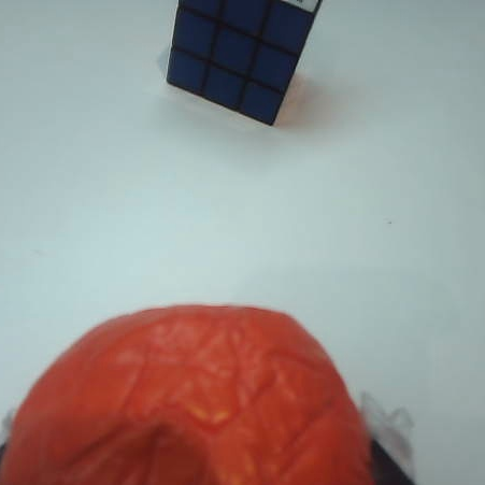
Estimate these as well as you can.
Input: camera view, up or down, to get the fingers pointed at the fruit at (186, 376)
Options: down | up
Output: up
